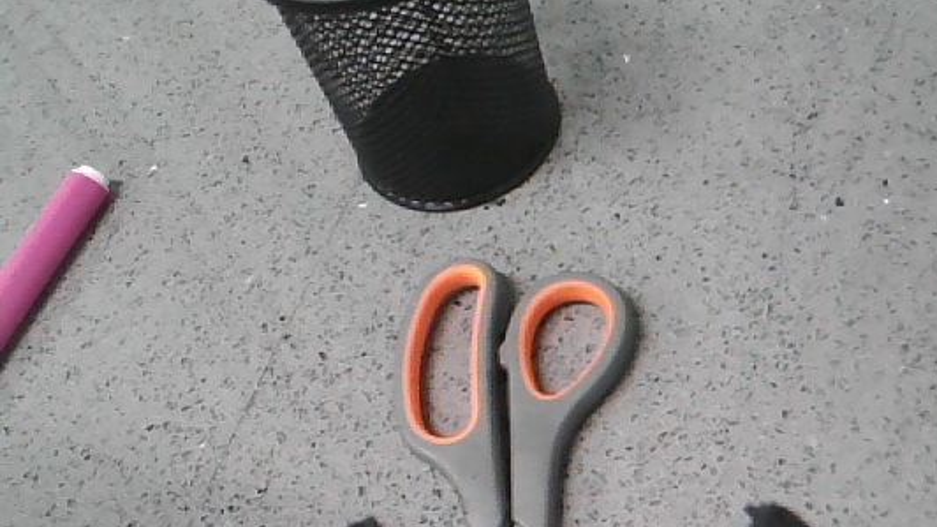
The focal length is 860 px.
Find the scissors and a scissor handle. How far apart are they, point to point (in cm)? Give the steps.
Scissors: pixel (502, 462), depth ≈ 25.5 cm
Scissor handle: pixel (546, 422), depth ≈ 25.7 cm
Gap across the image ≈ 1.8 cm
Depth gap = 25.7 - 25.5 = 0.2 cm
Distance = √(gap across the image² + depth gap²) = √(1.8² + 0.2²) = 1.8 cm
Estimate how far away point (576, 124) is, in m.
0.335
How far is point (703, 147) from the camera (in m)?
0.317
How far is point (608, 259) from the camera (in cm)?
29.7
